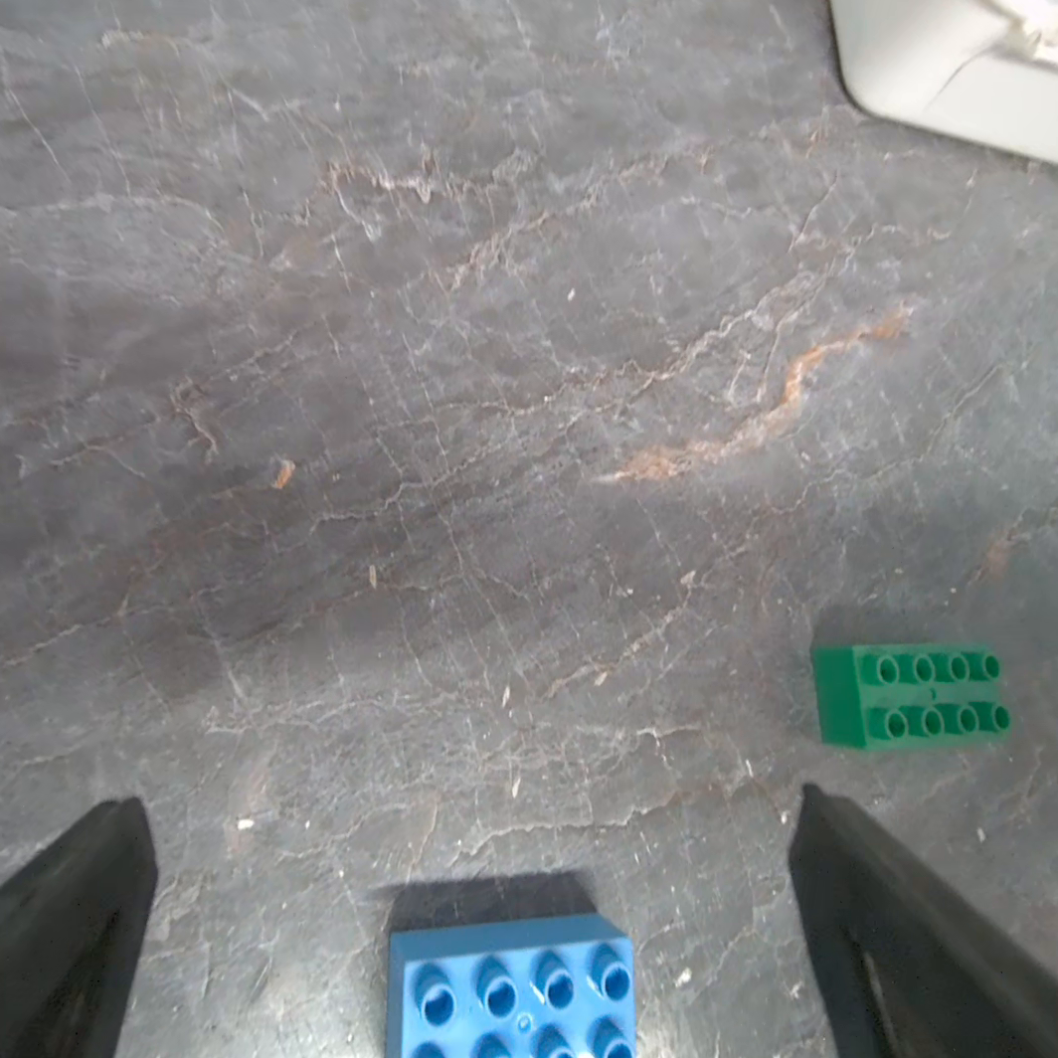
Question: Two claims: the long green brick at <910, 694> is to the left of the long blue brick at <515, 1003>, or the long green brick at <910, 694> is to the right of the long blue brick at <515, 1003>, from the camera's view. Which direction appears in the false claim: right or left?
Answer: left

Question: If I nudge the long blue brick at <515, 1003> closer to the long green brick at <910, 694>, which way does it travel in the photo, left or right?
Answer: right

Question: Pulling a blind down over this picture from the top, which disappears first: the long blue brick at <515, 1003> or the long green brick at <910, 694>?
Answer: the long green brick

